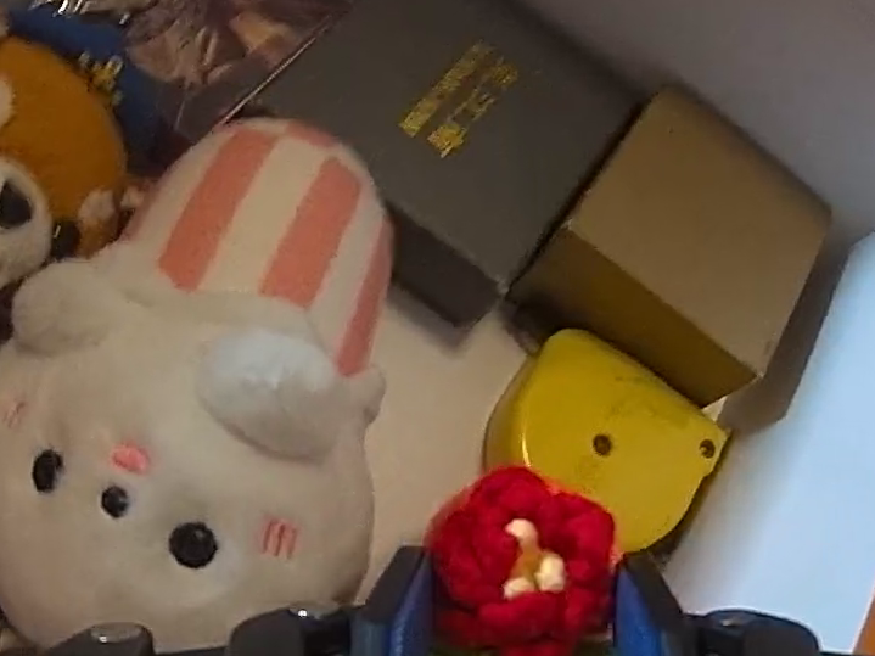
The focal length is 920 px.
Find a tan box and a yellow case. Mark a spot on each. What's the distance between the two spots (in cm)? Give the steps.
Tan box: at (688, 248), depth ≈ 21.3 cm
Yellow case: at (587, 419), depth ≈ 21.8 cm
Gap across the image ≈ 4.7 cm
Depth gap = 21.8 − 21.3 = 0.5 cm
Total distance = √(gap across the image² + depth gap²) = √(4.7² + 0.5²) = 4.7 cm
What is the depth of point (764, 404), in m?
0.23
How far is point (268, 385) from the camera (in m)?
0.14
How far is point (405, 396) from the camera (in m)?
0.22
